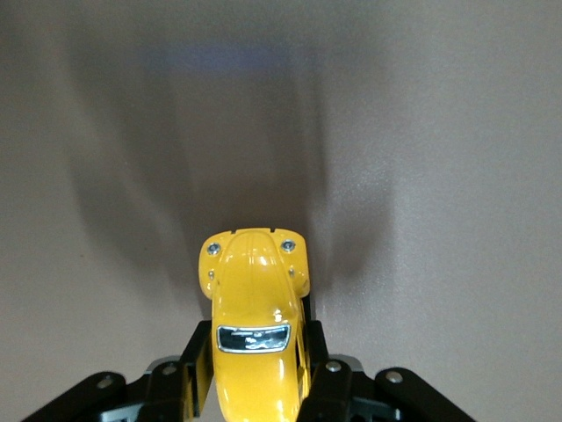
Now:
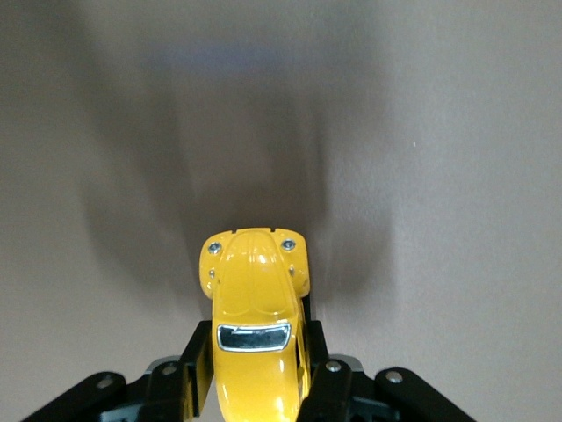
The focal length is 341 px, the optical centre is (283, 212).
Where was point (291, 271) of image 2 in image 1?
moved
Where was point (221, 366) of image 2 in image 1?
moved
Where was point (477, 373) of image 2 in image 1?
out of view
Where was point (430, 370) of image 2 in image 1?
out of view
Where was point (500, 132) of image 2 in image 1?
out of view
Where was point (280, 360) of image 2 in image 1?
moved
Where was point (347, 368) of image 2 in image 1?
on the gripper
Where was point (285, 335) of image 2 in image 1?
moved
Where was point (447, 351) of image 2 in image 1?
out of view
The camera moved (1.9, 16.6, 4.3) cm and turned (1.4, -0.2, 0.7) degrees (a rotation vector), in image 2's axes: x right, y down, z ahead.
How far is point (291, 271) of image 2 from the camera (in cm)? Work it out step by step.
In image 1: it moved, so can't triangulate
Estimated depth ≈ 13.9 cm
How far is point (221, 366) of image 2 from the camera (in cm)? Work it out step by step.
In image 1: it moved, so can't triangulate
Estimated depth ≈ 12.8 cm
